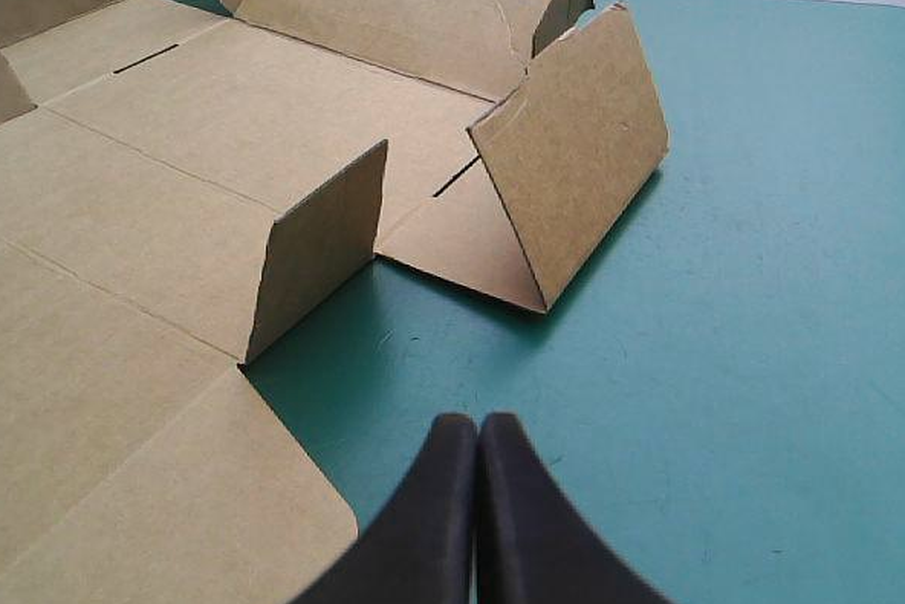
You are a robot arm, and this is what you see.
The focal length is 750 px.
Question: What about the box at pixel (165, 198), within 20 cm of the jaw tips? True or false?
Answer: False

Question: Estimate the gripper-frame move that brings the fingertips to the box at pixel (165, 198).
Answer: 17.4 cm to the left, 4.2 cm down and 31.4 cm forward

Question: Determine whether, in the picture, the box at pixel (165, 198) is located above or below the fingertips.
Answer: Above

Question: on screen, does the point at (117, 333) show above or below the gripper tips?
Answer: Above

